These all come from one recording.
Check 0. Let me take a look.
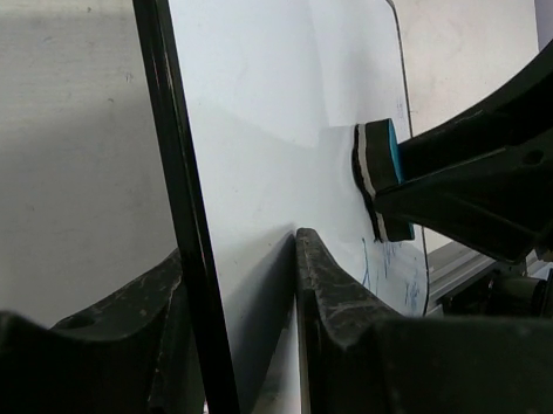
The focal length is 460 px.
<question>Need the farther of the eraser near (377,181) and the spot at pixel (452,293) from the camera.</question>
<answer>The spot at pixel (452,293)</answer>
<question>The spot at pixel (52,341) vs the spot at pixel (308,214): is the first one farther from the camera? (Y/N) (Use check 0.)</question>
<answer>N</answer>
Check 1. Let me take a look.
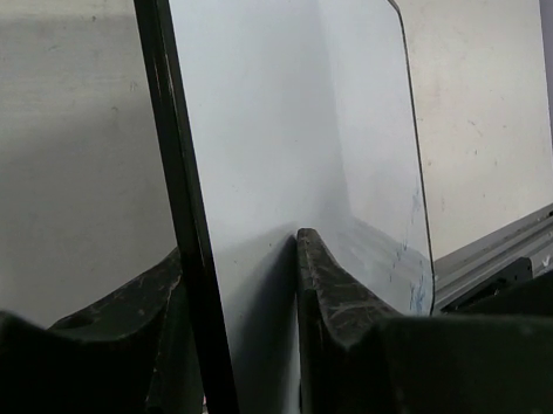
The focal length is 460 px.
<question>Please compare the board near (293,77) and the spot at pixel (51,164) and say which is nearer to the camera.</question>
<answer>The board near (293,77)</answer>
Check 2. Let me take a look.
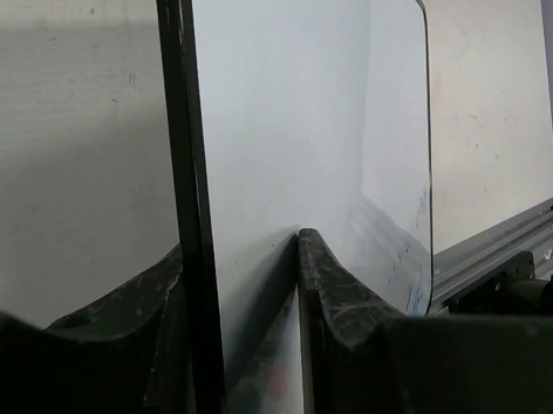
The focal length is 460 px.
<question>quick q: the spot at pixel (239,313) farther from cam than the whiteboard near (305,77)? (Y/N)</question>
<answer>N</answer>
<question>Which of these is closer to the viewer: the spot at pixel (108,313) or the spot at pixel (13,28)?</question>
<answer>The spot at pixel (108,313)</answer>
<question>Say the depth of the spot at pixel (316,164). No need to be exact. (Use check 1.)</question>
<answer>17 centimeters</answer>
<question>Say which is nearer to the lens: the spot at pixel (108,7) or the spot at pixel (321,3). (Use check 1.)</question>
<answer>The spot at pixel (321,3)</answer>
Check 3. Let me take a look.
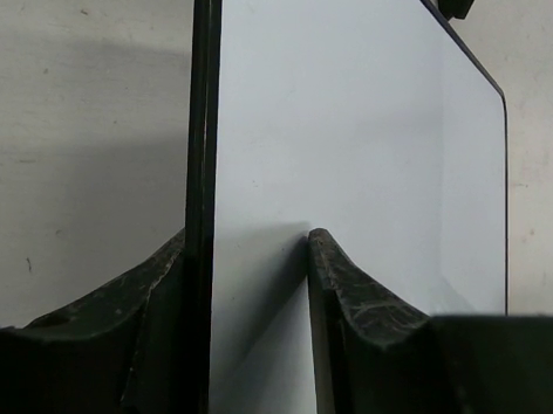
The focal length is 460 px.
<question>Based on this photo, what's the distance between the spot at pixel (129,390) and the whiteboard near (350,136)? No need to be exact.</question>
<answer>13 centimeters</answer>
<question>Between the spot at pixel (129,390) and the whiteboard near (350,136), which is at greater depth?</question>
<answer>The whiteboard near (350,136)</answer>
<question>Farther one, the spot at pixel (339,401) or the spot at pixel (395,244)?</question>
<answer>The spot at pixel (395,244)</answer>
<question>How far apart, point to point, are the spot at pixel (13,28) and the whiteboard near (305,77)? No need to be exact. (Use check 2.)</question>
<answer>19 centimeters</answer>
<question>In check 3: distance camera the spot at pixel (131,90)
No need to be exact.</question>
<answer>28 centimeters</answer>
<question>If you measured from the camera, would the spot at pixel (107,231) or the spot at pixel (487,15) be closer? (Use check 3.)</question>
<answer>The spot at pixel (107,231)</answer>
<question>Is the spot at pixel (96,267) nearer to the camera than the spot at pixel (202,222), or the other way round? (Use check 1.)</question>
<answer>The spot at pixel (202,222)</answer>
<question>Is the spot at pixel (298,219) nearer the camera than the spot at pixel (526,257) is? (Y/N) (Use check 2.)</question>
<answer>Y</answer>
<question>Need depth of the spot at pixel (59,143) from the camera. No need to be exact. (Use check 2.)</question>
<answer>26 centimeters</answer>
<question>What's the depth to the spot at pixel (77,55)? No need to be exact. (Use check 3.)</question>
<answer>26 centimeters</answer>
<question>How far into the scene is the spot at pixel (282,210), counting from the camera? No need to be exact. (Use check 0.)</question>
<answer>14 centimeters</answer>
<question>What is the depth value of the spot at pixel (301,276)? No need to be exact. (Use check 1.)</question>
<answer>10 centimeters</answer>
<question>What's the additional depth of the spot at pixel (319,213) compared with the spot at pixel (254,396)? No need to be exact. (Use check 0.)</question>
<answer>12 centimeters</answer>
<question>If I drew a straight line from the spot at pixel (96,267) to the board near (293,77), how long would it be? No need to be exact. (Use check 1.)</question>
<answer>18 centimeters</answer>
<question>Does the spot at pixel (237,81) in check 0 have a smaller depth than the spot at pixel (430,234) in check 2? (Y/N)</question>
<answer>Y</answer>
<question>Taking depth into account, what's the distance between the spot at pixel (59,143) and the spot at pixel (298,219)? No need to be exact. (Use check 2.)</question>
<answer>18 centimeters</answer>
